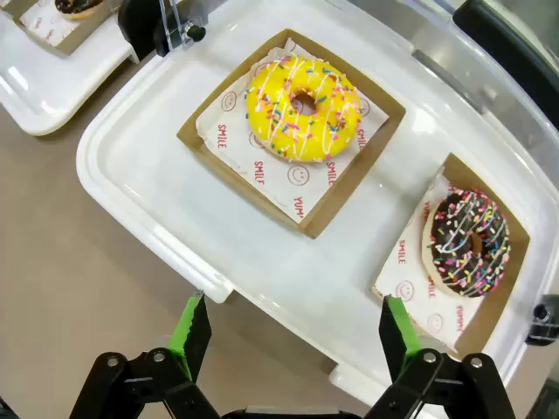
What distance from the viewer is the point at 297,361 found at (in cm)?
24.2

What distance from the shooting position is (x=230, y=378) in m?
0.234

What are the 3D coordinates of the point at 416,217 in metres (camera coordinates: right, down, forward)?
(0.118, 0.000, 0.261)

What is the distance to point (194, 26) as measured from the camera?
8.61 inches

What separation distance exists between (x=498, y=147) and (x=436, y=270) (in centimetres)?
17.6

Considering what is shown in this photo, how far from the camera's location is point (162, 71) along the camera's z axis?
239mm

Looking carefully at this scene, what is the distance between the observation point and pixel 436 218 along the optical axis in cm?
23.7

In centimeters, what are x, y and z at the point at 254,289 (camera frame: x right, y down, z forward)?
(-1.9, 5.4, 23.6)

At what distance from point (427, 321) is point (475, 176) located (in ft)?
0.445

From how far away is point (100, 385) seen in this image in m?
0.081

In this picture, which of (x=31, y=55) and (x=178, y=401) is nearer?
(x=178, y=401)

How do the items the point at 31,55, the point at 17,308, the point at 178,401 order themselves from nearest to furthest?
the point at 178,401, the point at 17,308, the point at 31,55

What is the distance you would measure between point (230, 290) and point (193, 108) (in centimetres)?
15.2

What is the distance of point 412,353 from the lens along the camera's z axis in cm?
10.1

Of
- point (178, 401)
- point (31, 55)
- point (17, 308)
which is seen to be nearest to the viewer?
point (178, 401)

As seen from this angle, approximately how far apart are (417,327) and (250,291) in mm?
146

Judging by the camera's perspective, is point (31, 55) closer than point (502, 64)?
No

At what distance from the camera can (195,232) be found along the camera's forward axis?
0.241 metres

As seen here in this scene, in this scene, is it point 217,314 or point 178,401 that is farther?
point 217,314

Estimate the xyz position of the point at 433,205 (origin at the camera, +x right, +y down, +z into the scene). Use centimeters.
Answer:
(13.7, -1.1, 26.3)

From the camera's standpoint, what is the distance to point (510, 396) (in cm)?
25.9

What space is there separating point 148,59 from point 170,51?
47 millimetres

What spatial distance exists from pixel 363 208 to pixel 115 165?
20.9cm
